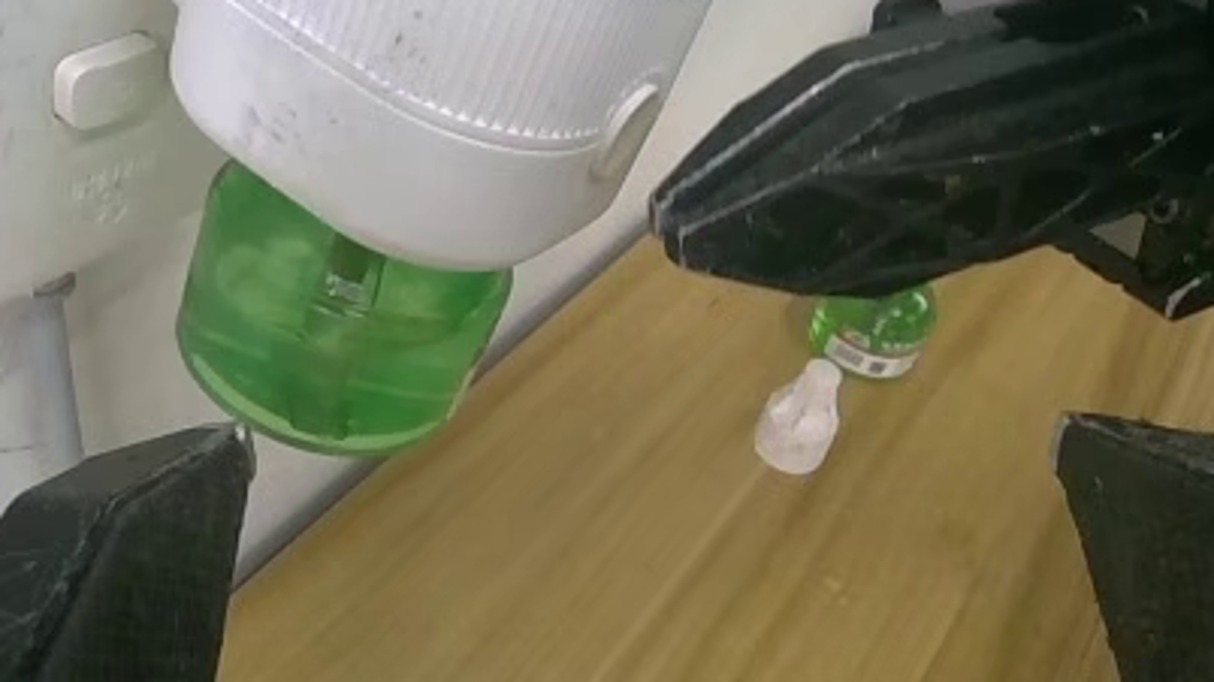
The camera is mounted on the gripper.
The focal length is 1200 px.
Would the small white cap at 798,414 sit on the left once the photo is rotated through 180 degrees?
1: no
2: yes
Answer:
2
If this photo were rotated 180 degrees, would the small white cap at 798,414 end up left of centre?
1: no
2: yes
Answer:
2
